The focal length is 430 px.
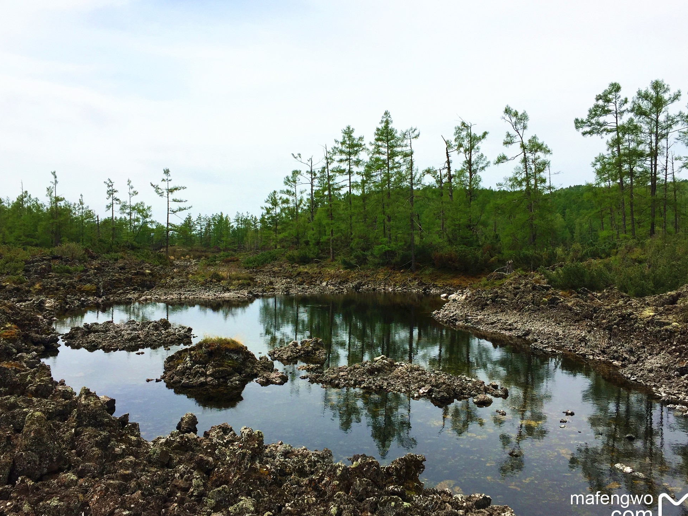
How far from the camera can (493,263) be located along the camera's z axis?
4013 cm

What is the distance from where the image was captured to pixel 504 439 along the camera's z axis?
10232mm

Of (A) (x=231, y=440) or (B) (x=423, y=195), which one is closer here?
(A) (x=231, y=440)

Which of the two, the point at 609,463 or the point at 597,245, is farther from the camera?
the point at 597,245

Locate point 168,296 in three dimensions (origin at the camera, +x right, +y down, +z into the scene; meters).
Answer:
(-15.16, 3.33, 37.12)

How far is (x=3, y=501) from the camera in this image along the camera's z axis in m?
6.10

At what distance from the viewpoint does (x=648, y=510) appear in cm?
741

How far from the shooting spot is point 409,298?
119 ft

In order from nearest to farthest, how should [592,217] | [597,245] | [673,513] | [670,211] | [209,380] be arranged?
[673,513] → [209,380] → [597,245] → [670,211] → [592,217]

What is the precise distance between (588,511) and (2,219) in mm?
79873

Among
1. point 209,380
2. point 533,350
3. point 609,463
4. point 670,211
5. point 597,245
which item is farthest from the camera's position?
point 670,211

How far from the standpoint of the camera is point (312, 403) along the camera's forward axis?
12814 mm

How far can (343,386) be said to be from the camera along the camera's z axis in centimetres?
1442

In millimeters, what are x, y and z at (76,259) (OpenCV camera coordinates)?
(-29408, 221, 46998)

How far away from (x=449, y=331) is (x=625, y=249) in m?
16.1

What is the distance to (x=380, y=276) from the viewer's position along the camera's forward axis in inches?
1794

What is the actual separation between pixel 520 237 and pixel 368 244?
59.0 ft

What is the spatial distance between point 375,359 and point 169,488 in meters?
10.4

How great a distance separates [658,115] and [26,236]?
75268mm

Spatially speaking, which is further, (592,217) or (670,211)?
(592,217)

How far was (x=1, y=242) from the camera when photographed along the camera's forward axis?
5598 cm

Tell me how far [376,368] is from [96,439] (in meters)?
9.18

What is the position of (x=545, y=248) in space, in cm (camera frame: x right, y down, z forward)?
(1867, -89, 4015)
